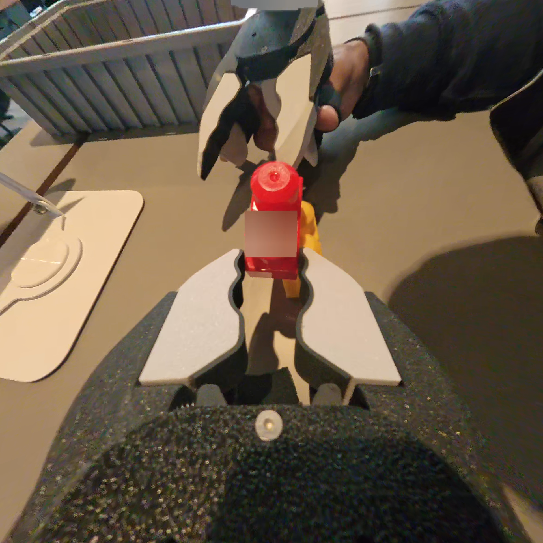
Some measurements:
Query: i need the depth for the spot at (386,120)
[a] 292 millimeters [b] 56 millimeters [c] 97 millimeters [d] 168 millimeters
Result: a
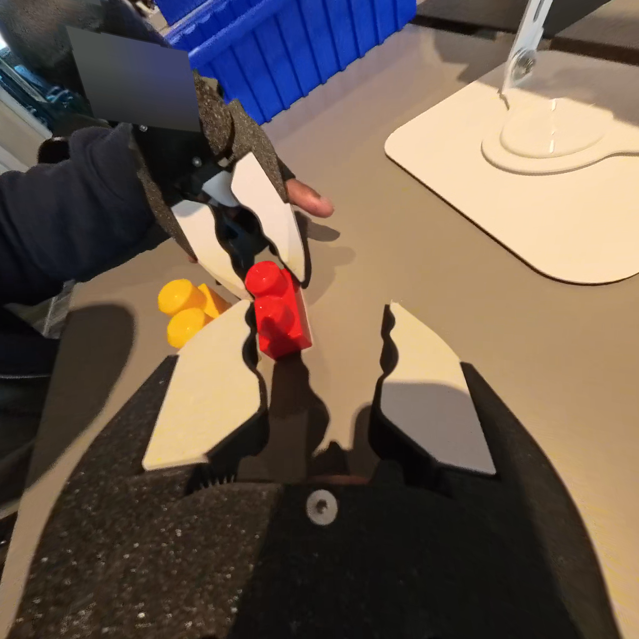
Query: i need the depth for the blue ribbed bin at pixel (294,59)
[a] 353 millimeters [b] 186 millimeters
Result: a
